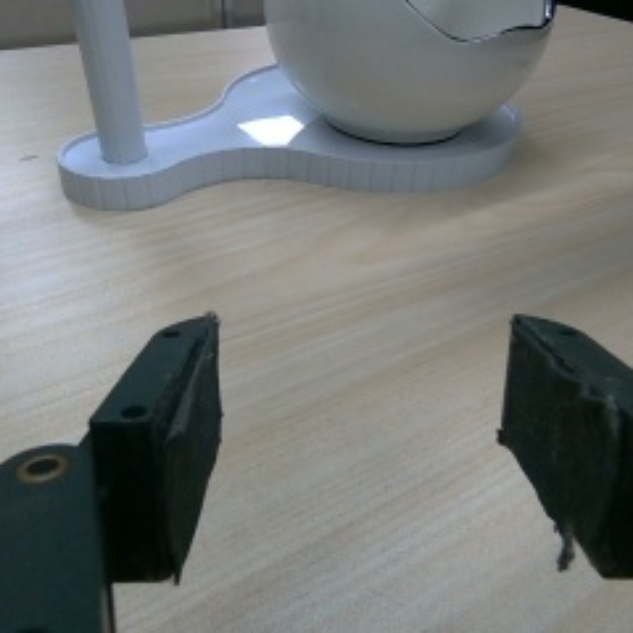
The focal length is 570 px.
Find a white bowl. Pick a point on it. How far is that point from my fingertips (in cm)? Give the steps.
Where the fingertips would meet: at (367, 354), depth: about 11.4 cm
White bowl: at (407, 67), depth: about 23.3 cm
Ahead = object depth - fingertip depth = 23.3 - 11.4 = 11.9 cm
Right of the fingertips: about 2.7 cm
Down from the fingertips: about -10.9 cm
Distance = sqrt(ahead^2 + right^2 + down^2) = sqrt(11.9^2 + 2.7^2 + (-10.9)^2) = 16.4 cm
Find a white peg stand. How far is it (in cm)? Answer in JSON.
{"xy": [135, 164], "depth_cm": 25.3}
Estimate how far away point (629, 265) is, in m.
0.24
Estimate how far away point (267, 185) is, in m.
0.27
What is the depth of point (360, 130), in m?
0.27
